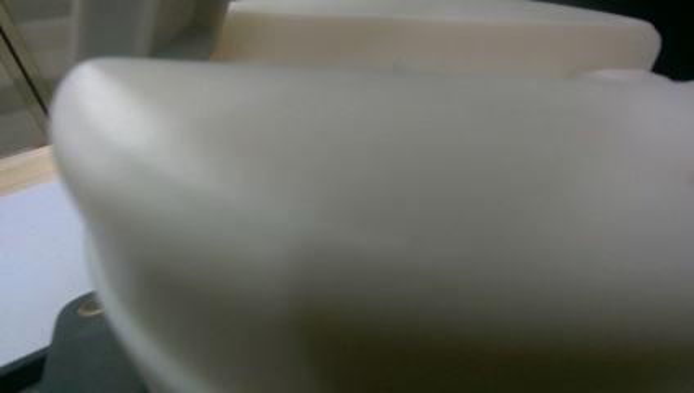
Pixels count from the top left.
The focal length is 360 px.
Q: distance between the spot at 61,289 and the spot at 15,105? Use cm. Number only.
124.3
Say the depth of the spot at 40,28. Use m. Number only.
0.999
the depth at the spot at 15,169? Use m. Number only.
0.264
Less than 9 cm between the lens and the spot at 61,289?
no
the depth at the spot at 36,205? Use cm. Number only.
19.5
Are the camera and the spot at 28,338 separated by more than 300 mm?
no
